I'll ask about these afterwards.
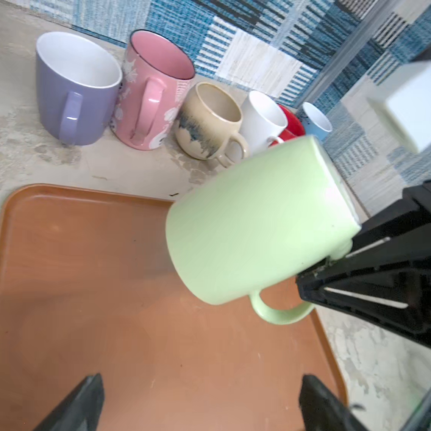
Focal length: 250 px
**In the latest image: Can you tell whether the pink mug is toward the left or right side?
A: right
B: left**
B

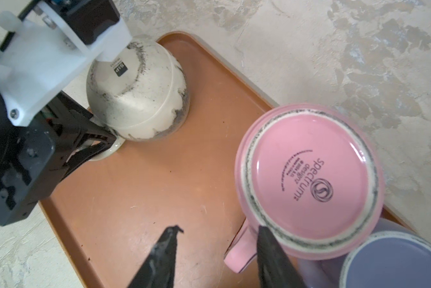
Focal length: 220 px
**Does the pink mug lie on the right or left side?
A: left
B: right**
B

